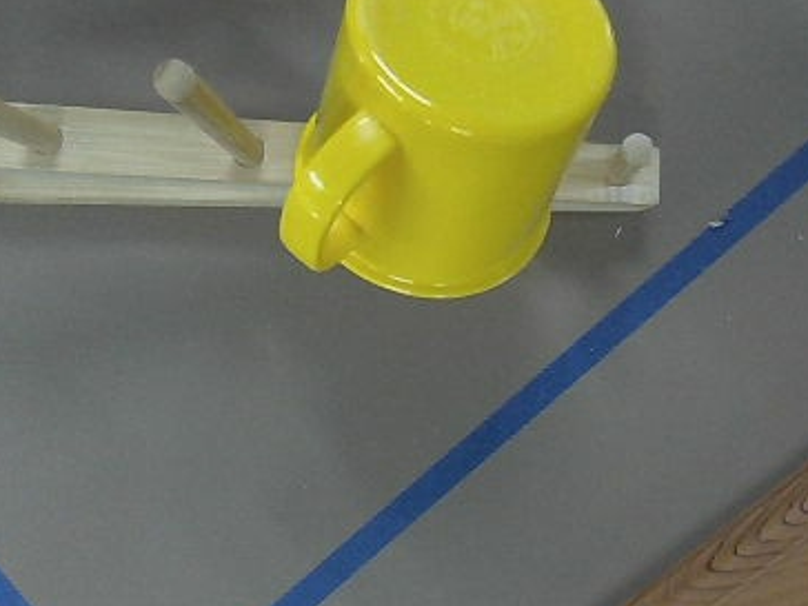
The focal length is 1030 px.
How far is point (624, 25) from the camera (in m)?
0.340
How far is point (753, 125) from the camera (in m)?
0.337
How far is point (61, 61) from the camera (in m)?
0.353
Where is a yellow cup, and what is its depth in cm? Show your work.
Position in the image: (473, 56)
Edge pixels: (329, 74), (574, 154)
Span in pixels = √((574 − 329)² + (154 − 74)²) = 258 px
Actual span ≈ 6.2 cm
Depth = focal length × actual span / span in pixels = 1030 × 6.2 / 258 = 24.8 cm
